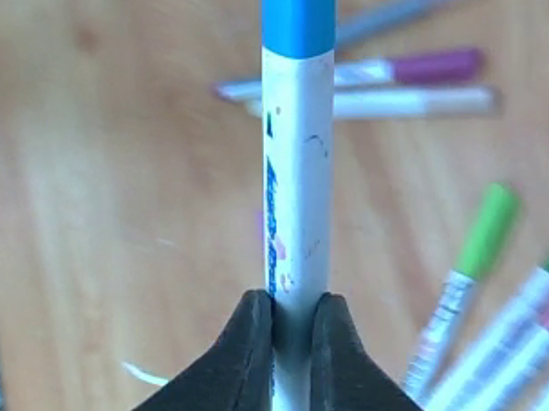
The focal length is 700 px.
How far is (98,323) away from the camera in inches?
15.97

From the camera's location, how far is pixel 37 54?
467 mm

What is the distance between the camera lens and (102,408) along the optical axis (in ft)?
1.298

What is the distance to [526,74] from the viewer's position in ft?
1.006

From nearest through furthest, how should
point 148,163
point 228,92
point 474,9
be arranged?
point 474,9, point 228,92, point 148,163

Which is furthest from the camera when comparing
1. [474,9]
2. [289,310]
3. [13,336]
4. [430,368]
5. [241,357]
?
[13,336]

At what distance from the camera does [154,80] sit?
1.356ft

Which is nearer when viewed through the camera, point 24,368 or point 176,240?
point 176,240

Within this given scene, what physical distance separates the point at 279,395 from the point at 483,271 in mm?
190

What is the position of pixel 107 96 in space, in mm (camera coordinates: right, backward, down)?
(-99, -430, -65)

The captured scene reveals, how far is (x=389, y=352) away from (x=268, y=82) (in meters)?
0.224

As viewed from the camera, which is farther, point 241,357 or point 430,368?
point 430,368

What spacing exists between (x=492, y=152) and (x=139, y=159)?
0.658ft

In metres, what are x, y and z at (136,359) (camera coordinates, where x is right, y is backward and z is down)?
(-0.075, -0.389, 0.084)

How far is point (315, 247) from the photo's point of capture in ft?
0.432

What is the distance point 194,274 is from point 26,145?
0.159 m

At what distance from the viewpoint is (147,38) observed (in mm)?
422

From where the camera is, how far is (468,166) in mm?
313

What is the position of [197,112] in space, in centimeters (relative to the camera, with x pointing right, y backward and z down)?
(-4.2, -39.5, -5.1)

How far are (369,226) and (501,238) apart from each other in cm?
6.4

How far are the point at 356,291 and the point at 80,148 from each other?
0.201 m

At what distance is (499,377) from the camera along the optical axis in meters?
0.284

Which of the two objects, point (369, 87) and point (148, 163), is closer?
point (369, 87)
